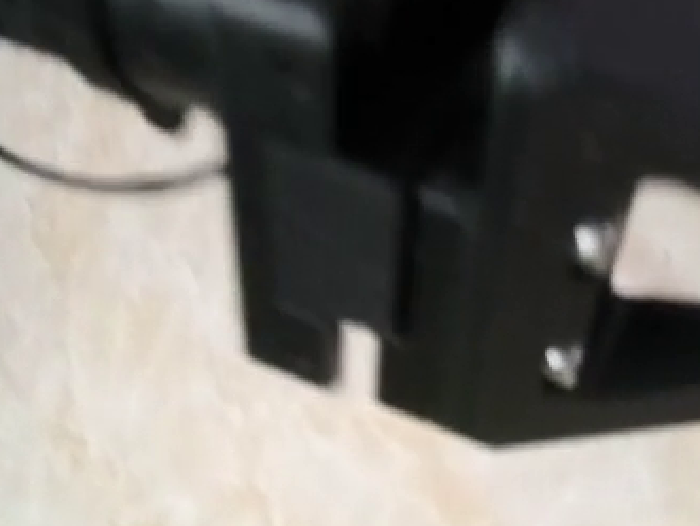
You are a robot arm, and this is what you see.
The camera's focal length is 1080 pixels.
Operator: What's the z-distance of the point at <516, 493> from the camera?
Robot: 20.9 centimetres.
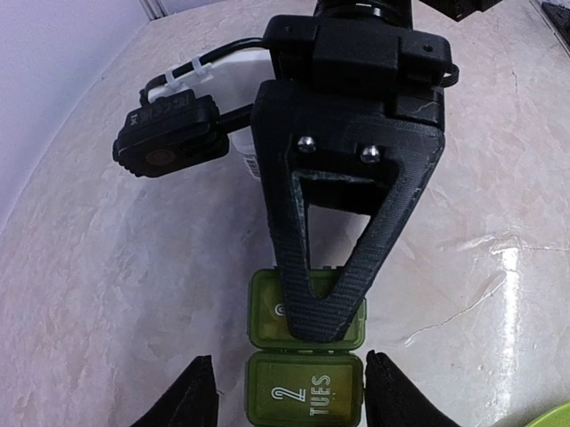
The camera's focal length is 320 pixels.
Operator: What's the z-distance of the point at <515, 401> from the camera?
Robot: 11.9 centimetres.
